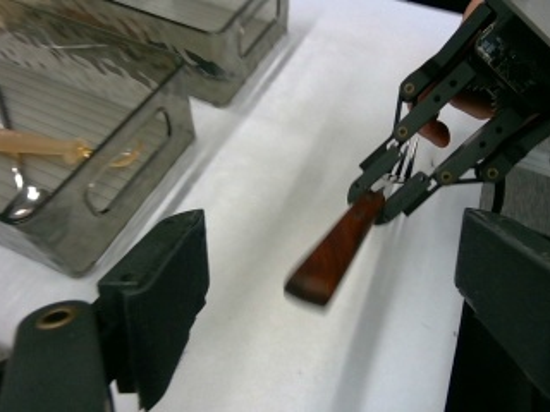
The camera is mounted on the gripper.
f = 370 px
Which object has the greater depth, pixel column 516, row 179 or pixel column 389, row 249?
Answer:
Pixel column 516, row 179.
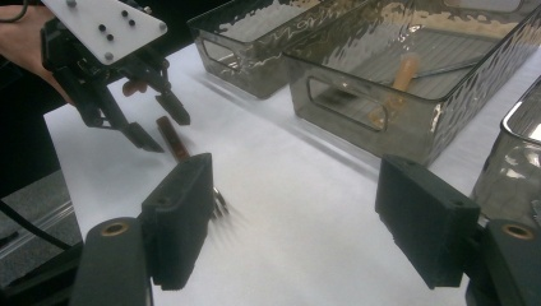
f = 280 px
Which object has the greater depth, pixel column 396, row 82 or pixel column 383, row 277?
Answer:
Pixel column 396, row 82.
